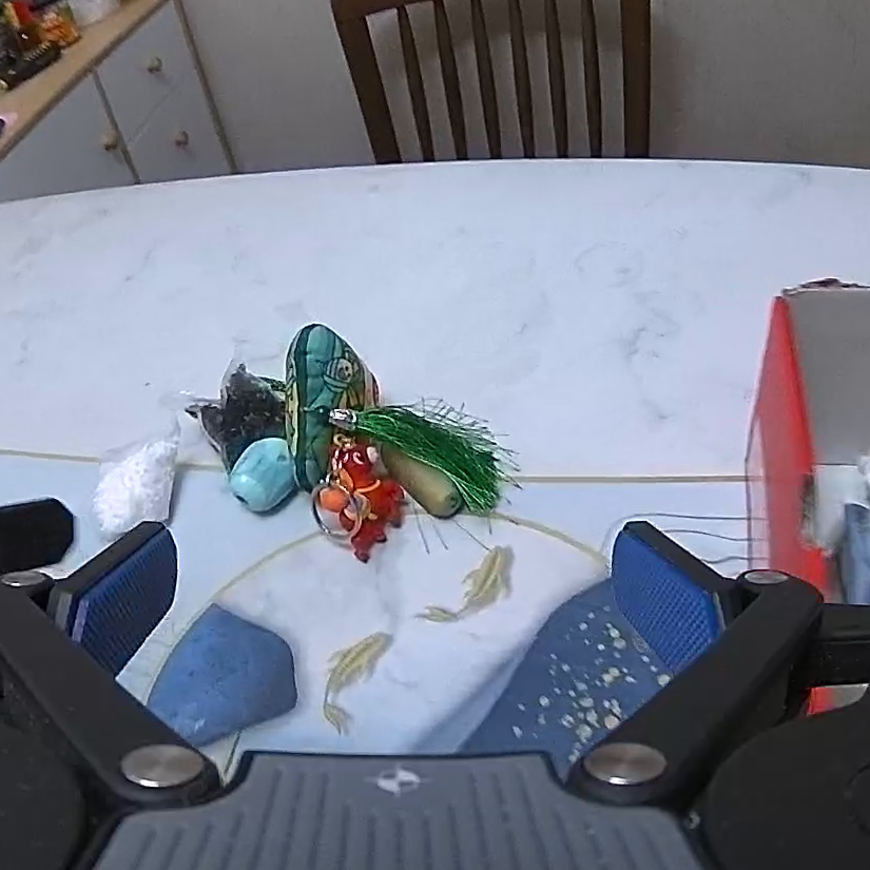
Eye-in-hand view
Someone sees this photo directly on a screen. Which half, right or left, should they look at to find the turquoise bead located at column 264, row 472?
1: left 2: right
-> 1
Sliding the turquoise bead located at column 264, row 472 away from the green tassel? Push it right or left, as the camera sees it?
1: left 2: right
-> 1
